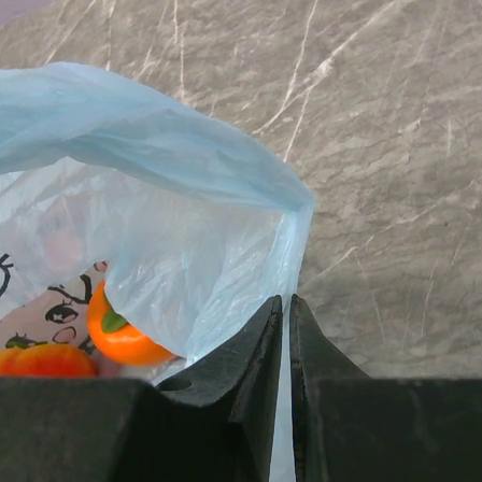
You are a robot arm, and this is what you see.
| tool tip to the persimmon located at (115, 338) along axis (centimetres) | 5 |
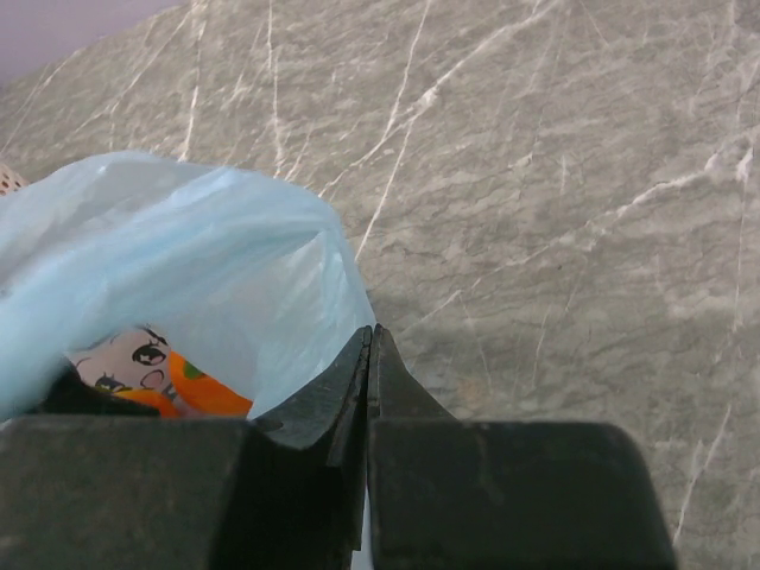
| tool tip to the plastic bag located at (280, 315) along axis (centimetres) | 4 |
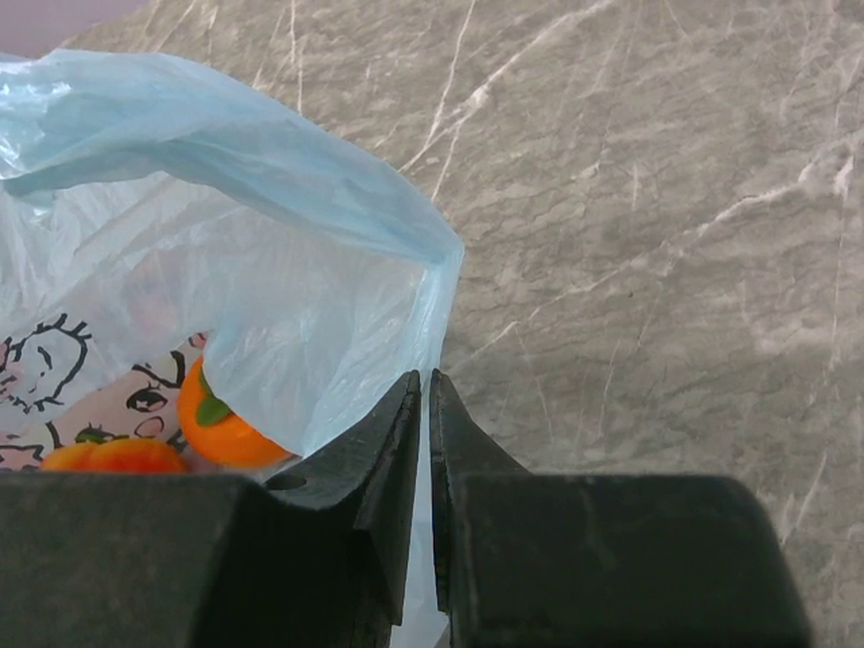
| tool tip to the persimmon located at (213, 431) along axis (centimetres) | 5 |
